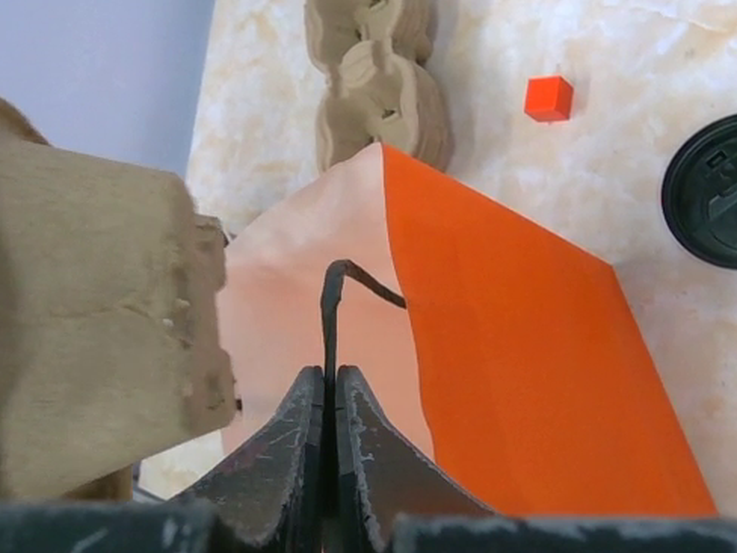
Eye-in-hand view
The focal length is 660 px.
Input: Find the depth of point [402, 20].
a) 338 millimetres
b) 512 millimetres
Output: b)
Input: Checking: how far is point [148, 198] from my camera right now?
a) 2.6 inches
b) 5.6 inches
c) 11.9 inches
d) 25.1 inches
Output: b)
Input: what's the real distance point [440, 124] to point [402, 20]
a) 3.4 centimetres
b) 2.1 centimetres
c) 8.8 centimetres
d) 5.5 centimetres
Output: c)
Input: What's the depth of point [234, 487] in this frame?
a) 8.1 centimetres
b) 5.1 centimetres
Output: a)
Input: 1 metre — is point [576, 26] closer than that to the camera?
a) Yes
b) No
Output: a)
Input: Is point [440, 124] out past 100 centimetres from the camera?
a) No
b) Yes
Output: a)
